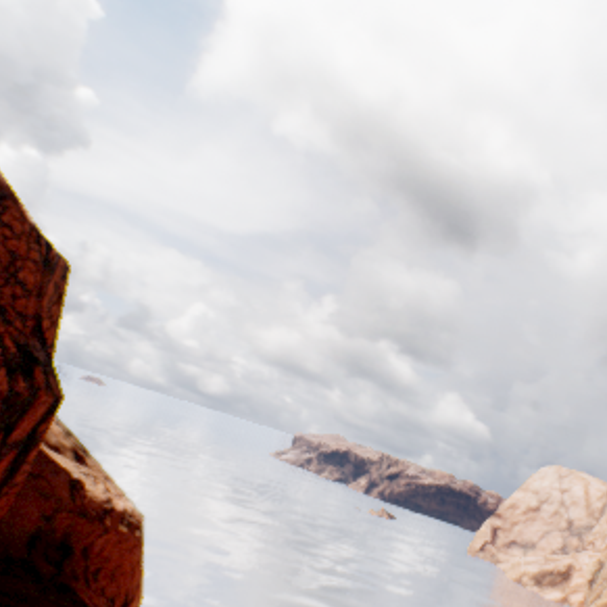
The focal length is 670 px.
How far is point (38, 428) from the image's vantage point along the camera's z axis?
15.3 m

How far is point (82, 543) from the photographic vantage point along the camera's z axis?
20.1m

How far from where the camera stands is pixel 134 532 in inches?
861

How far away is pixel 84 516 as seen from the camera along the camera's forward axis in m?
20.2

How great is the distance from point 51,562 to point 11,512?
6.48 feet

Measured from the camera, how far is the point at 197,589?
6898 centimetres

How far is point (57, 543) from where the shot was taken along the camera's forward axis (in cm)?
1918

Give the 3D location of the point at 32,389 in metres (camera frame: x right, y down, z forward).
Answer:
(-5.35, 1.82, 14.25)

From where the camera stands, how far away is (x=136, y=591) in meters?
22.1

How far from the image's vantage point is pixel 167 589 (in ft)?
218

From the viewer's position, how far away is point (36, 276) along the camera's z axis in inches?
620

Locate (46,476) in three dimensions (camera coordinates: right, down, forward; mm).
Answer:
(-7221, 5106, 20058)

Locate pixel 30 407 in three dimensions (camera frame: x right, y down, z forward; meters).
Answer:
(-5.46, 2.22, 14.39)
